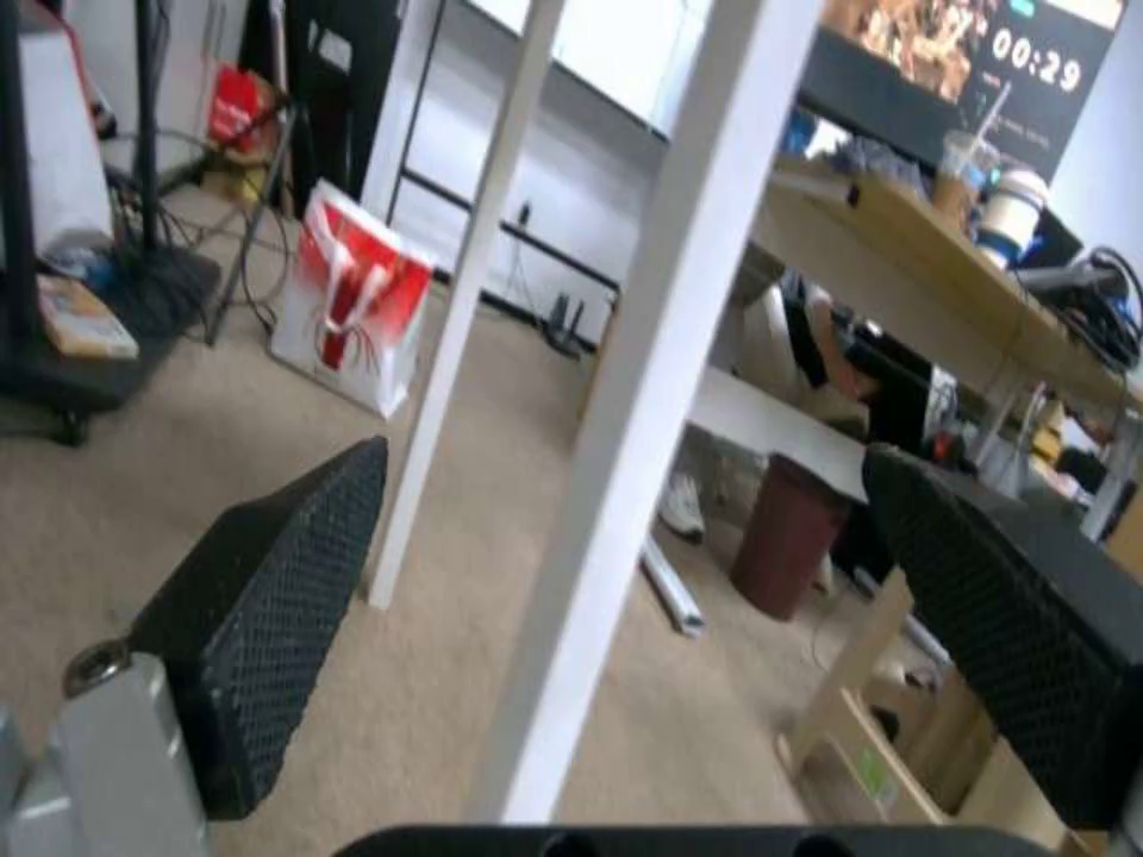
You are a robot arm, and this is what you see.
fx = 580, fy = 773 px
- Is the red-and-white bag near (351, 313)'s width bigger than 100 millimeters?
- Yes.
